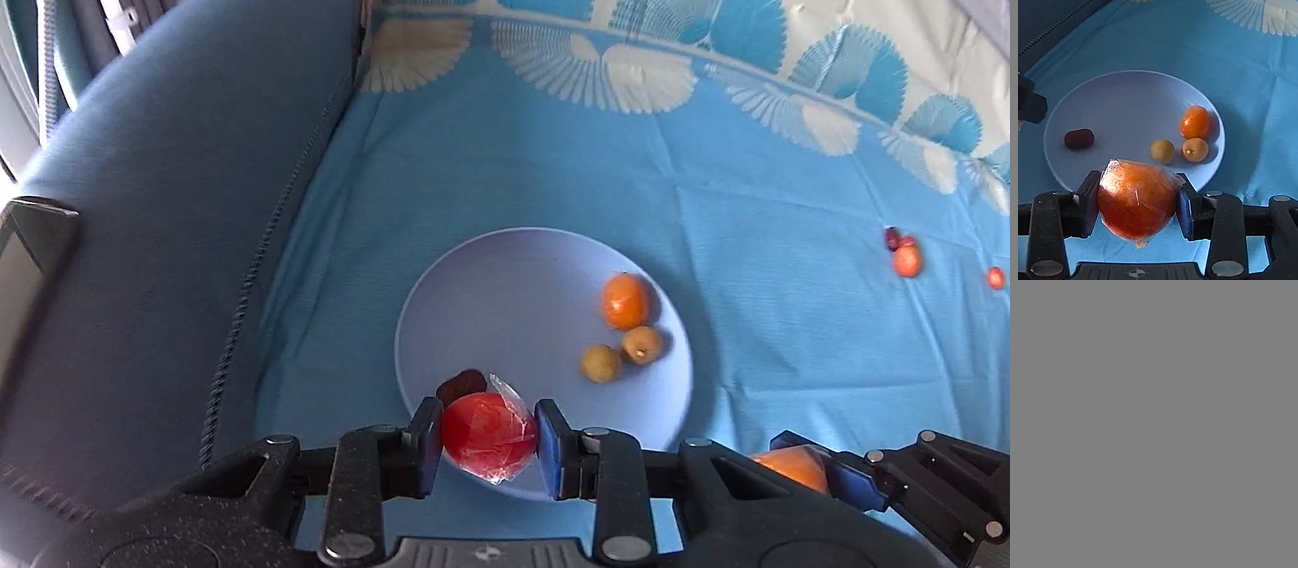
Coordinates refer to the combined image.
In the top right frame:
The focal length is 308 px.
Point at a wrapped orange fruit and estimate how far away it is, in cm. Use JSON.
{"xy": [1136, 202], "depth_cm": 11.1}
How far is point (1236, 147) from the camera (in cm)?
33.4
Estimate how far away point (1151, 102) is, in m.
0.374
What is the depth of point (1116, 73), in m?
0.389
